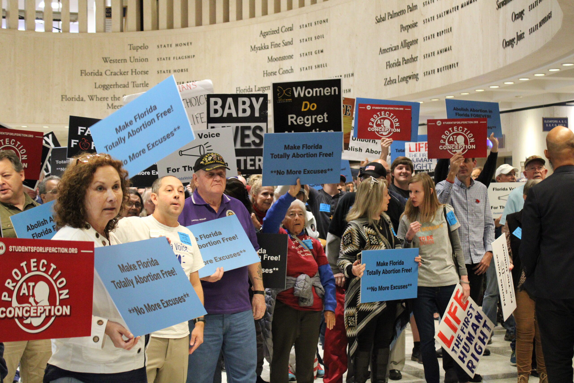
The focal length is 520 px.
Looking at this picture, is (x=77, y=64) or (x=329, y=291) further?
(x=77, y=64)

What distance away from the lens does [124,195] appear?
226 centimetres

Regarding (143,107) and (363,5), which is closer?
(143,107)

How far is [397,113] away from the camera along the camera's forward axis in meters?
5.64

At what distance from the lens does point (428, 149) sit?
5066mm

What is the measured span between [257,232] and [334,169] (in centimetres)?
78

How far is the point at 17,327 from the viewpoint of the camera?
1.65m

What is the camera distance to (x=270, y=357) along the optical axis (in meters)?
3.82

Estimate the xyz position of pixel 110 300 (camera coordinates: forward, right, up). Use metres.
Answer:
(1.99, -0.67, -0.41)

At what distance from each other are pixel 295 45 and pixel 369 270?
8297 mm

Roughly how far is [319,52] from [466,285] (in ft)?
25.0

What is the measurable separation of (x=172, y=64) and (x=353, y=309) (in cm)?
1039

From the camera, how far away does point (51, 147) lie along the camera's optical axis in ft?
21.1

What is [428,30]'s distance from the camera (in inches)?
345

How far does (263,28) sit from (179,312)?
10561mm

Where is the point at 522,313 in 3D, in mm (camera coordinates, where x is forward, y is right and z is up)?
(4371, 1972, -1020)

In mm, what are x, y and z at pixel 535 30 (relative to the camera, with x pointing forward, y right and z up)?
(6512, 3096, 2000)

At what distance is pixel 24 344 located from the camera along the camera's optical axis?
10.7ft

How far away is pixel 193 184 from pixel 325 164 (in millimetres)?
935

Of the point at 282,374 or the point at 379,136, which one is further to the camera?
the point at 379,136

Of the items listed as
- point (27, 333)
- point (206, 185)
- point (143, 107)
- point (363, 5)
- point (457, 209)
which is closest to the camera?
point (27, 333)

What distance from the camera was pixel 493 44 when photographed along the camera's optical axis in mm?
7613

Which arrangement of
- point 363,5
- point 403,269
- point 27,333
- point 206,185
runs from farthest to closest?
1. point 363,5
2. point 403,269
3. point 206,185
4. point 27,333
